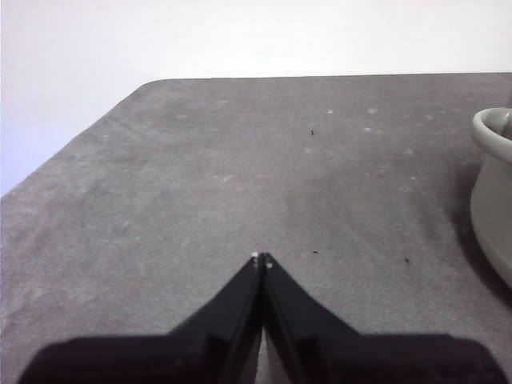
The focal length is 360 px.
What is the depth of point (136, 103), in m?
0.662
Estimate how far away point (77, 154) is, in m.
0.487
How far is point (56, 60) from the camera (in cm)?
75.2
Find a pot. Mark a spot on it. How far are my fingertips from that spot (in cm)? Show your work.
Where the fingertips would meet: at (261, 265), depth ≈ 13.3 cm
Pot: at (493, 192), depth ≈ 24.9 cm
Ahead = object depth - fingertip depth = 24.9 - 13.3 = 11.6 cm
Right of the fingertips ≈ 15.7 cm
Down from the fingertips ≈ -2.7 cm
Distance = √(ahead² + right² + down²) = √(11.6² + 15.7² + (-2.7)²) = 19.7 cm
